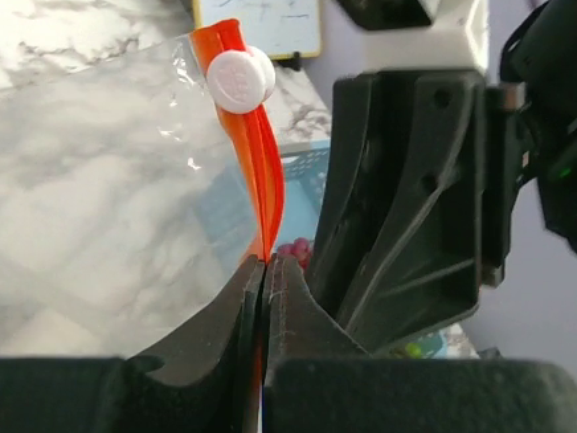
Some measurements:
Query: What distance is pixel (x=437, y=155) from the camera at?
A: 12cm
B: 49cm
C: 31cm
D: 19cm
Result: D: 19cm
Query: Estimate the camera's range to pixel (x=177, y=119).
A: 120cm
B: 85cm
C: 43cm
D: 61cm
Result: D: 61cm
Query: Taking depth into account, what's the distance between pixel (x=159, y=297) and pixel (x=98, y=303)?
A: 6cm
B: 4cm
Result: A: 6cm
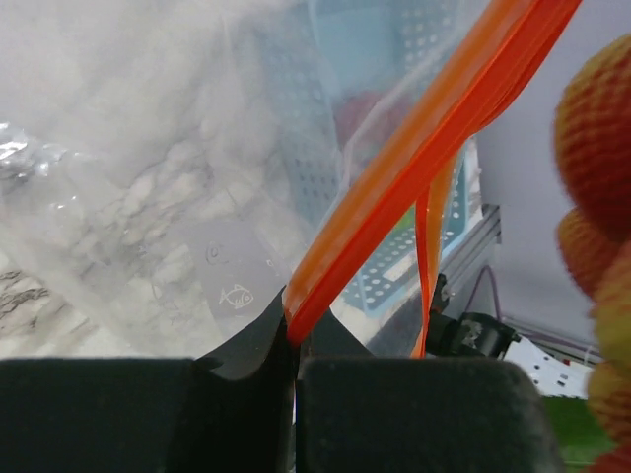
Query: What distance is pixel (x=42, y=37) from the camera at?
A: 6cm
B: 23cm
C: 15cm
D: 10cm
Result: B: 23cm
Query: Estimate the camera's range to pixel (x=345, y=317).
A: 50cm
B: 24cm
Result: A: 50cm
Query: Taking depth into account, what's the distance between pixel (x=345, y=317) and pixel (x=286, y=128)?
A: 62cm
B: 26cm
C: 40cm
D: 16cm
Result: B: 26cm
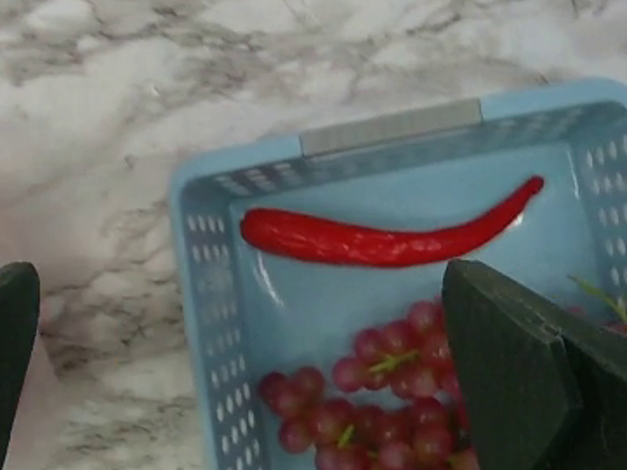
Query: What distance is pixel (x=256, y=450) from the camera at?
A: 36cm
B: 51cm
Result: A: 36cm
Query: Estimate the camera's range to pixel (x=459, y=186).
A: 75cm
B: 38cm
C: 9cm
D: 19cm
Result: B: 38cm
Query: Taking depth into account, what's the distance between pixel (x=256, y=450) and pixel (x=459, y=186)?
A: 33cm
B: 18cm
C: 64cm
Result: B: 18cm
